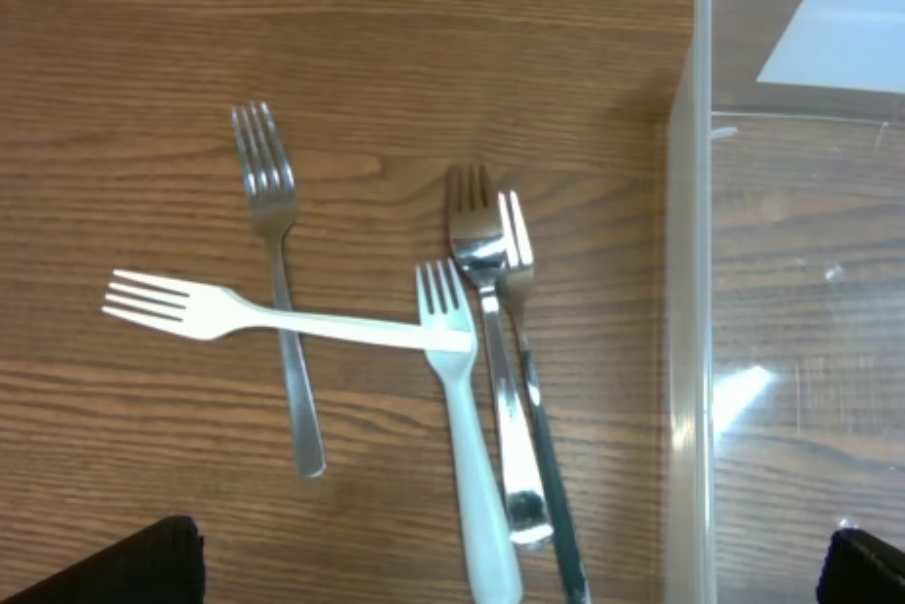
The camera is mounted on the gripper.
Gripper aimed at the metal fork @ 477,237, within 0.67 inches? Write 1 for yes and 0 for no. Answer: 0
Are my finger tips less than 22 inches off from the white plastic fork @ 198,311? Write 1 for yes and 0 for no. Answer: 1
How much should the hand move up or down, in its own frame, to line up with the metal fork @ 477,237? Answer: Down: 1.0 inches
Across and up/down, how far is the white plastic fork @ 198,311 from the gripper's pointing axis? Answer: Left: 6.0 inches and down: 2.2 inches
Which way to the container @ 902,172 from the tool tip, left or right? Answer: Right
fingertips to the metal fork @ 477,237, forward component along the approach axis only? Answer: 8.8 inches
